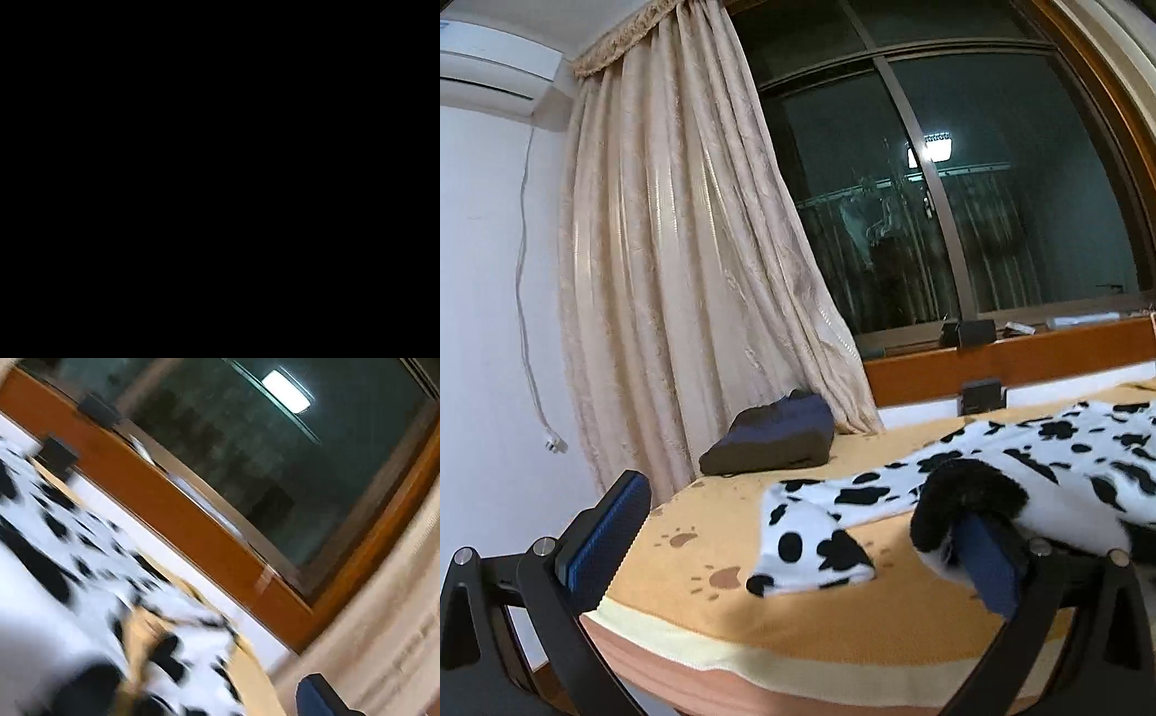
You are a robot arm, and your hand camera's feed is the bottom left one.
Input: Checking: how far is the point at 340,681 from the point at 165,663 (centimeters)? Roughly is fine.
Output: 69 centimeters
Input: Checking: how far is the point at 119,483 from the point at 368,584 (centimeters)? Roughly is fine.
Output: 70 centimeters
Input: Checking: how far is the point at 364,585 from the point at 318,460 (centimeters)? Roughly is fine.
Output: 39 centimeters
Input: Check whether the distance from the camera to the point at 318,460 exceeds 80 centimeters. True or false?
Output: True
